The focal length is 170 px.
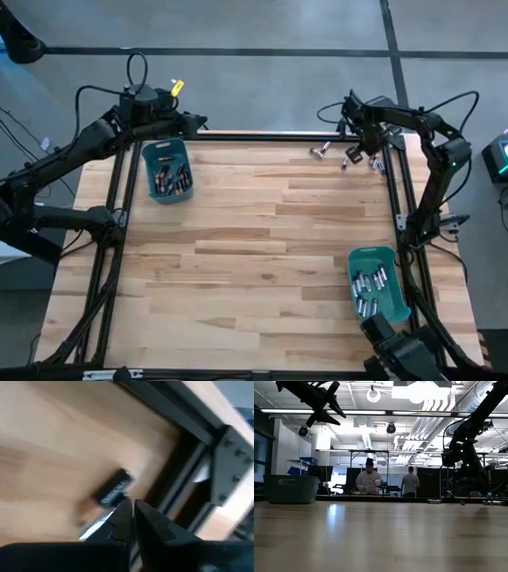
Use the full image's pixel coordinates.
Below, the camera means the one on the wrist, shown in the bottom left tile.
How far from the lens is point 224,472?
153mm

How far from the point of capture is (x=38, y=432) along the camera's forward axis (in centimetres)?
9.6

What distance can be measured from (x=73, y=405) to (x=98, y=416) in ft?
0.053

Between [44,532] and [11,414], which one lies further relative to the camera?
[44,532]

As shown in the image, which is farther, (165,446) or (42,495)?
(165,446)

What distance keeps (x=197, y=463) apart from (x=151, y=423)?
0.050 metres

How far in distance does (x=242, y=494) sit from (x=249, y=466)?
6.0cm

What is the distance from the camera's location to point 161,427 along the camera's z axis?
0.428 feet

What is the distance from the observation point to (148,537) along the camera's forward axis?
7.5 centimetres

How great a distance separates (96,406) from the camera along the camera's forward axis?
104 millimetres

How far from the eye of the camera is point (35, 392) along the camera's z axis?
8.8 cm

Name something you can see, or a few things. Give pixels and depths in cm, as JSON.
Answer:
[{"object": "dark battery", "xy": [113, 493], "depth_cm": 12.9}]

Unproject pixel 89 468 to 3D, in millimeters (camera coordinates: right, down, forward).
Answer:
(-27, -5, 120)

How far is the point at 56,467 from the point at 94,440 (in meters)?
0.031

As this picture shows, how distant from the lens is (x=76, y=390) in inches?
3.77

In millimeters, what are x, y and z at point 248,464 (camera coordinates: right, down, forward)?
(112, -11, 164)

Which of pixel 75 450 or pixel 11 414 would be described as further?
pixel 75 450

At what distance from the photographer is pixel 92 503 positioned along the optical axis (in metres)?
0.135
